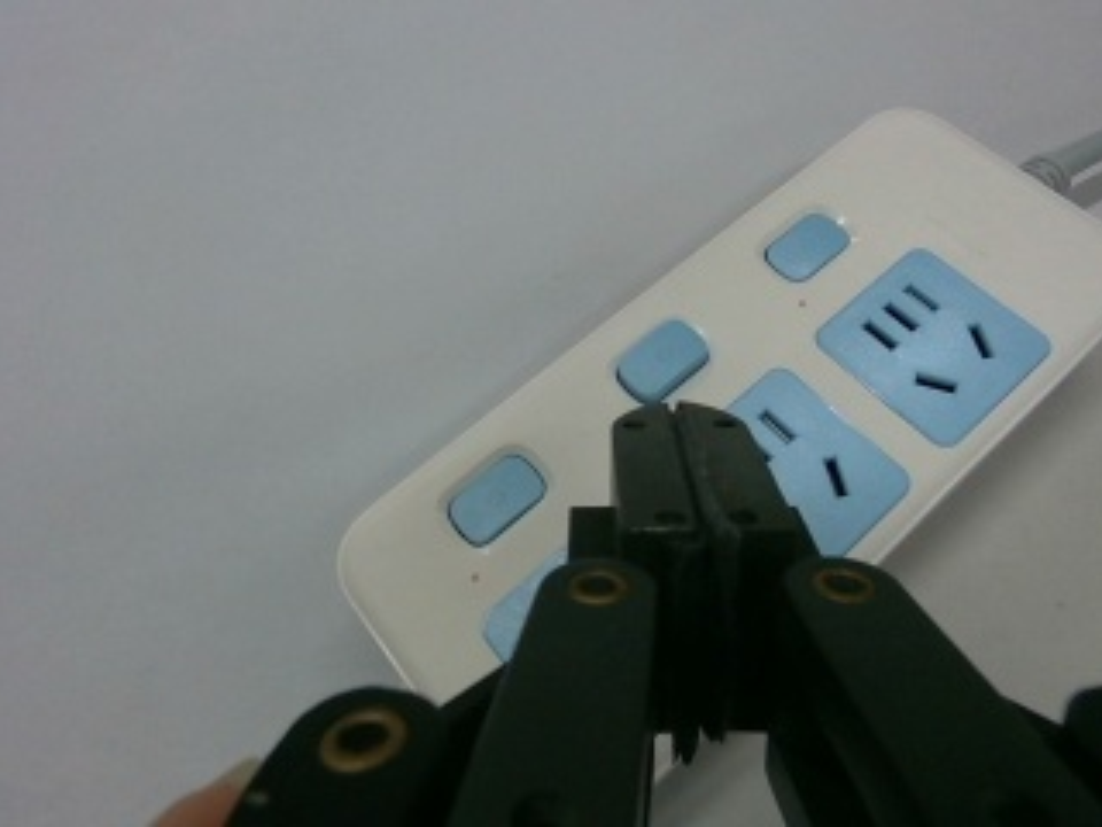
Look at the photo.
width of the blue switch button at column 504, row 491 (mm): 12
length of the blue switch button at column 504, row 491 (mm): 18
